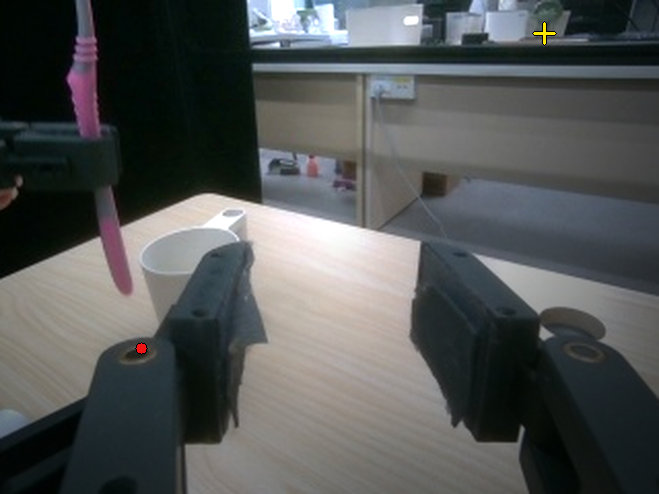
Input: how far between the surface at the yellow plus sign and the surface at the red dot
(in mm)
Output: 1921 millimetres
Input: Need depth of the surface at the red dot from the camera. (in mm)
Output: 67 millimetres
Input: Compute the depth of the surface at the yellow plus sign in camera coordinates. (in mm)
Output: 1640 millimetres
